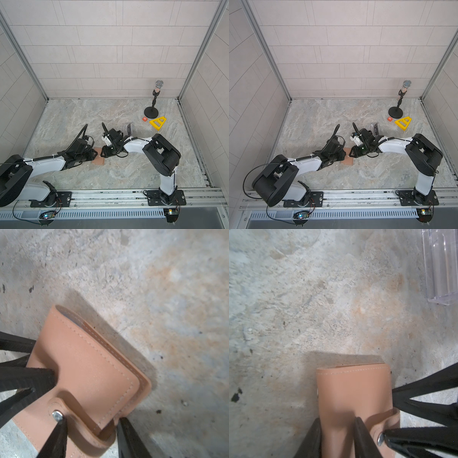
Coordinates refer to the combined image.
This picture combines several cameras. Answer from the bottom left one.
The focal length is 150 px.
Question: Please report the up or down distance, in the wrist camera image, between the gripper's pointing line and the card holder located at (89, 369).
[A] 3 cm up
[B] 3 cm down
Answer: [A] 3 cm up

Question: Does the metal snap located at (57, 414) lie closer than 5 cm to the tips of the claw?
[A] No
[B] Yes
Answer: [B] Yes

